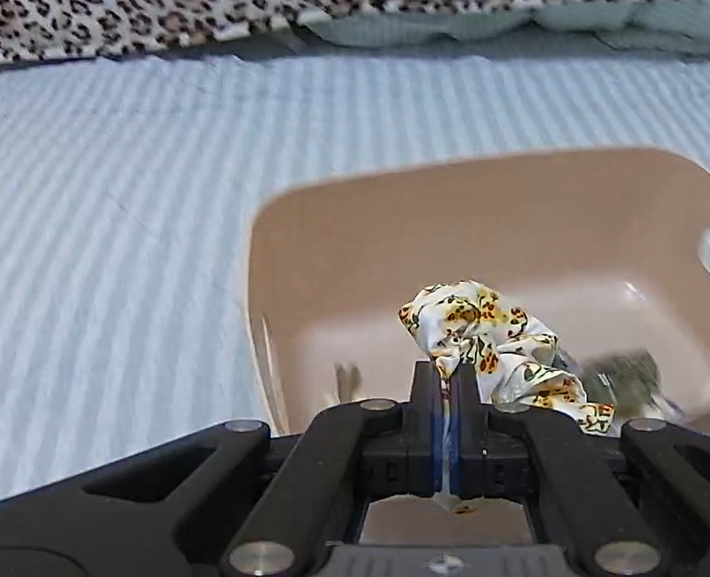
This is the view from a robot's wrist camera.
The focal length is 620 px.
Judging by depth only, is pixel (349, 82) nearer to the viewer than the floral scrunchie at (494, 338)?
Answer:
Nope
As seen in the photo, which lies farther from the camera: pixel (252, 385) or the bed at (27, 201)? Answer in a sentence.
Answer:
The farther one is the bed at (27, 201).
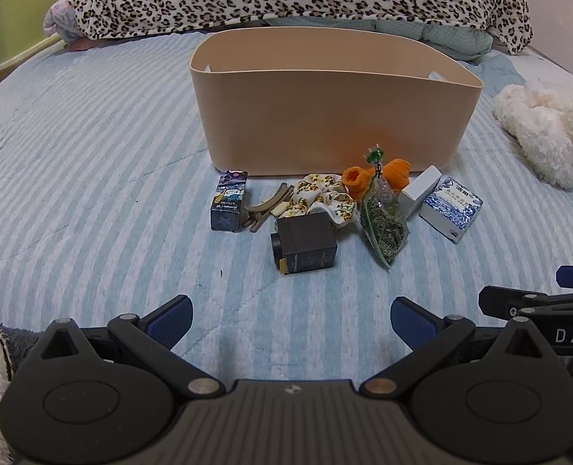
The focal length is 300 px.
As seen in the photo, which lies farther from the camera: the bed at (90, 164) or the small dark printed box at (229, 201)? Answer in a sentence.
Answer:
The farther one is the bed.
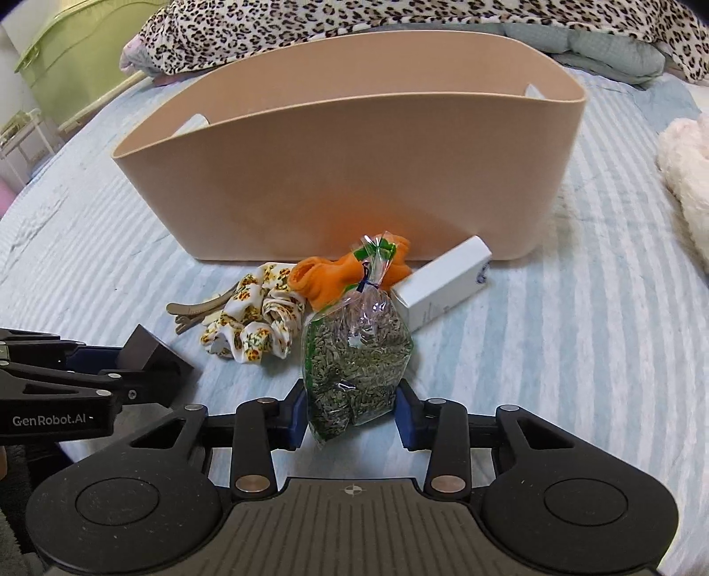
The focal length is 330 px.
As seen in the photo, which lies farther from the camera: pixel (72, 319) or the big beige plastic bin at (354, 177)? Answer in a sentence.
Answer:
The farther one is pixel (72, 319).
